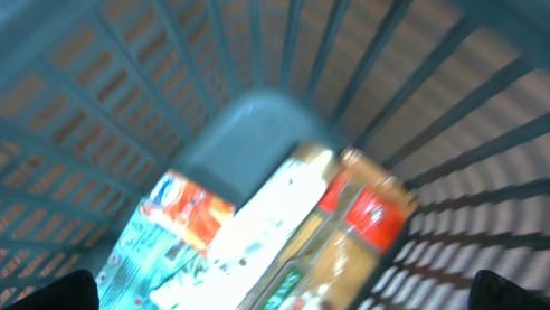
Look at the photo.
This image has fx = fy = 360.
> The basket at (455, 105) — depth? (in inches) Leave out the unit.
9.2
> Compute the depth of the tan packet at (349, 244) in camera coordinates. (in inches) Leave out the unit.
13.2
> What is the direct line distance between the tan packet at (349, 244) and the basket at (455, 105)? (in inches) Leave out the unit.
6.3
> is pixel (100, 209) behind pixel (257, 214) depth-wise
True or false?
False.
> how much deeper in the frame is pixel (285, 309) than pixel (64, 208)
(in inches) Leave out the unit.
2.5
